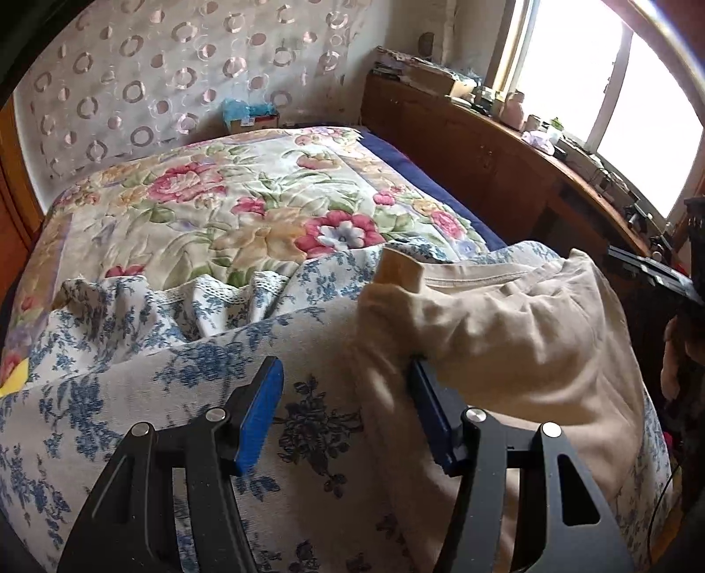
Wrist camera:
**Question:** Report the depth value at the blue-flowered cloth located at 132,397. [inches]
**Answer:** 4.1 inches

**Question:** Would pixel 151,150 be more than 100 inches from the camera in this shot? Answer yes or no.
**Answer:** No

**Question:** what depth is pixel 439,416 at
[inches]
**Answer:** 3.1 inches

**Question:** I need to know which is nearer the camera, pixel 325,75 or pixel 290,218.
**Answer:** Pixel 290,218

